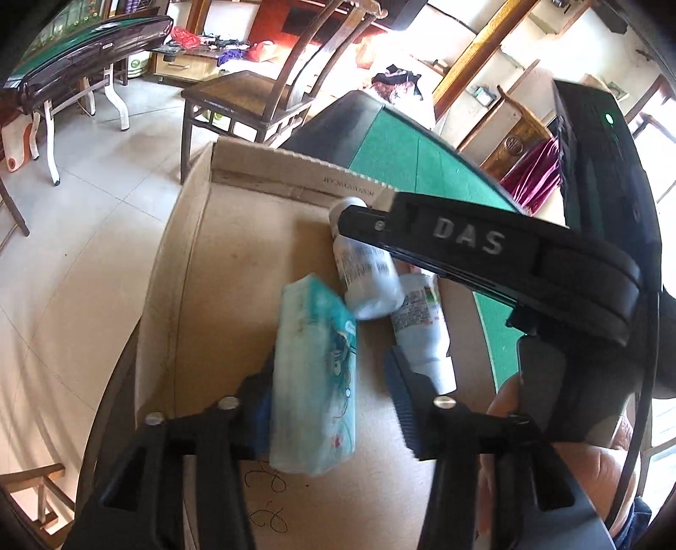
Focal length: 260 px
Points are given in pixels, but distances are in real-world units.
### Based on this photo, what's the distance between the spot at pixel column 459, row 294 and the spot at pixel column 264, row 190?
Around 16.4cm.

### Based on this photo, what's the distance between the spot at pixel column 459, row 343 and the spot at pixel column 285, row 254?
Around 14.1cm.

### Based on this photo, what's the distance between the spot at pixel column 250, row 456 and the spot at pixel column 143, row 218?
Around 118.9cm.

### What's the camera's distance to the spot at pixel column 264, row 190?
I'd say 16.6cm.

### Camera distance of the spot at pixel column 143, row 218?
It's roughly 86.6cm from the lens.

### Which one is farther, camera-wise: the spot at pixel column 459, row 294 or the spot at pixel column 285, row 254?
The spot at pixel column 459, row 294, it's more distant.

### Which of the spot at pixel column 459, row 343 and the spot at pixel column 250, row 456 is at the greater distance from the camera?
Probably the spot at pixel column 459, row 343.

